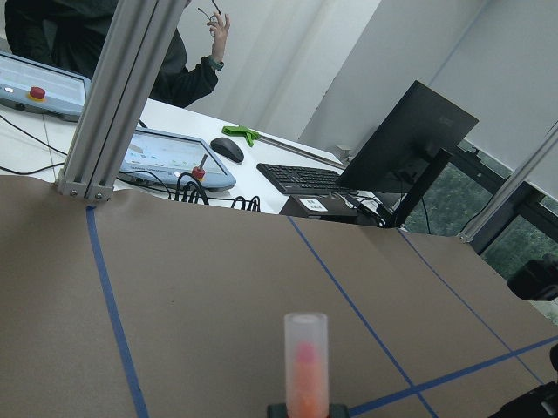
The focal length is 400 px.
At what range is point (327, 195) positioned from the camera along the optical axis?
133.8 cm

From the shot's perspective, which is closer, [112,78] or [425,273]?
[112,78]

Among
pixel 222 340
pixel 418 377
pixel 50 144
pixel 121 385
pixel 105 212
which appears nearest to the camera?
pixel 121 385

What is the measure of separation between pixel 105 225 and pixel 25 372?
22.9 centimetres

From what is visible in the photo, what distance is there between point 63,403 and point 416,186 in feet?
3.493

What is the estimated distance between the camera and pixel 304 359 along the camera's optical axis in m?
0.143

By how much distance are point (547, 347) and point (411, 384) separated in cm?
59.8

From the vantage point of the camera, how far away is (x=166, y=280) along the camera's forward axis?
51.7 cm

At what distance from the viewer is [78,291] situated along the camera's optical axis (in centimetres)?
43.9

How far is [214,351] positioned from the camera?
46.5cm

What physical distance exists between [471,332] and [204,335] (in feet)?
2.007

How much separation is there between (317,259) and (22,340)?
0.497 meters

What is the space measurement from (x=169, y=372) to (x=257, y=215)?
0.404 metres

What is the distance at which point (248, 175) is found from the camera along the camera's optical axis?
1.176 metres

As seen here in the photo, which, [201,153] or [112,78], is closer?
[112,78]

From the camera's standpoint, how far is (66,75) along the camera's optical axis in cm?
103.0

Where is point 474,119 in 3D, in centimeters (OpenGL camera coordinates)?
(62.0, 28.9, -128.1)

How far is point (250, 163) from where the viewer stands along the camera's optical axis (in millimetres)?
1262

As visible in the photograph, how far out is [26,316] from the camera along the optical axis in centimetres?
38.6

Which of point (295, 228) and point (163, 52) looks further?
point (295, 228)

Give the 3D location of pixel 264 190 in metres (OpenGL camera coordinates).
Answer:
(-0.041, 0.058, -1.147)

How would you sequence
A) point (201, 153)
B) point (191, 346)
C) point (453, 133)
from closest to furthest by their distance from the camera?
point (191, 346), point (201, 153), point (453, 133)

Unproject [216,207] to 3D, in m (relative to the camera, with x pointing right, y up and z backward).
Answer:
(-0.112, 0.006, -0.726)
